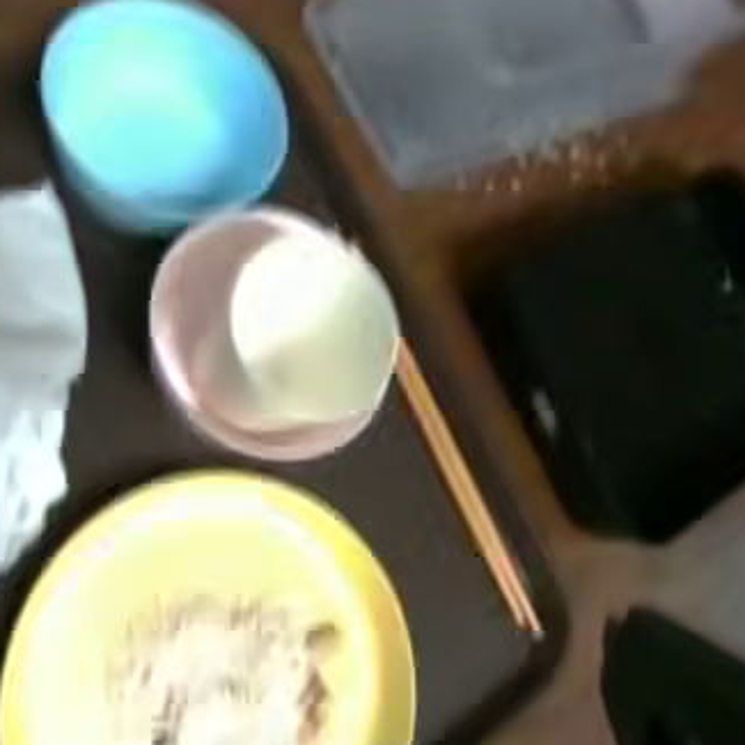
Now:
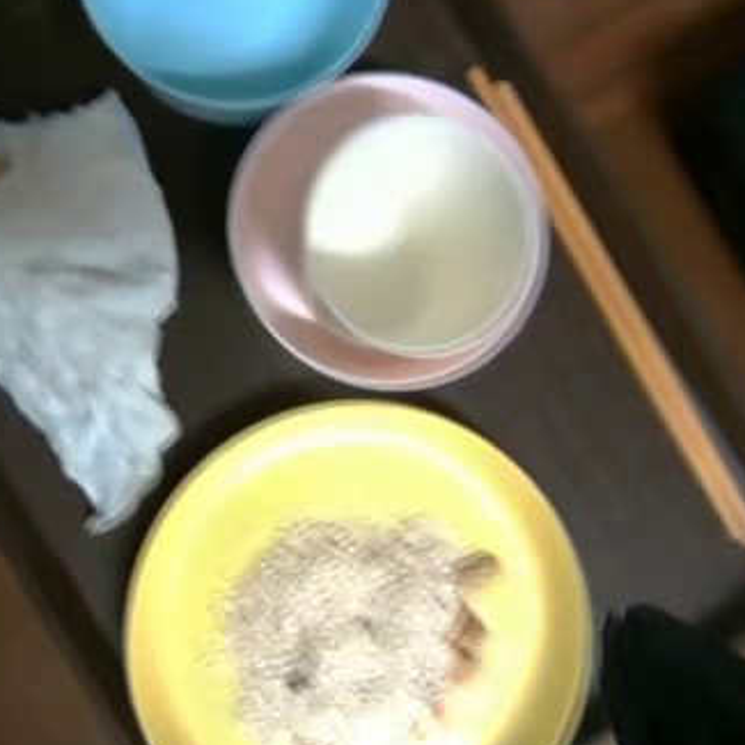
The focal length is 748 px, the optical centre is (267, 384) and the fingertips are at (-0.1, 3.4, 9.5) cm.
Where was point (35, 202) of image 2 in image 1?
out of view
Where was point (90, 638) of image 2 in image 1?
out of view
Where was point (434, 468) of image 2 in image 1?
[293, 542]
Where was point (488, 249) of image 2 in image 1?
[353, 354]
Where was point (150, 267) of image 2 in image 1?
[65, 333]
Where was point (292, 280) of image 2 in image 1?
[188, 363]
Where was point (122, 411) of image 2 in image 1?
[21, 461]
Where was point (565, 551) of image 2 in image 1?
[397, 623]
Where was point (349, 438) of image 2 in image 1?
[224, 507]
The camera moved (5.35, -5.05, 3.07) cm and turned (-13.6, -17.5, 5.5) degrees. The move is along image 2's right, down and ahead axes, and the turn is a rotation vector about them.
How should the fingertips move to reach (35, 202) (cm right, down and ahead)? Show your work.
Same point in image 1: out of view, so can't triangulate
Estimated depth ~ 28.6 cm
Right of the camera = (x - centre x) * depth / focal length = (35 - 267) * 28.6 / 748 = -8.9 cm
Down from the camera = (y - centre y) * depth / focal length = (202 - 384) * 28.6 / 748 = -7.0 cm
From the fingertips = (right, down, depth) - fingertips = (-8.9, -7.0, 28.6) - (-0.1, 3.4, 9.5) = (-8.8, -10.4, 19.1) cm
Between the fingers? no
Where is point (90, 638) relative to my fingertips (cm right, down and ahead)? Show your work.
Same point in image 1: out of view, so can't triangulate
Estimated depth ~ 30.8 cm
Right of the camera = (x - centre x) * depth / focal length = (90 - 267) * 30.8 / 748 = -7.3 cm
Down from the camera = (y - centre y) * depth / focal length = (638 - 384) * 30.8 / 748 = 10.5 cm
From the fingertips = (right, down, depth) - fingertips = (-7.3, 10.5, 30.8) - (-0.1, 3.4, 9.5) = (-7.2, 7.1, 21.3) cm
Between the fingers? no
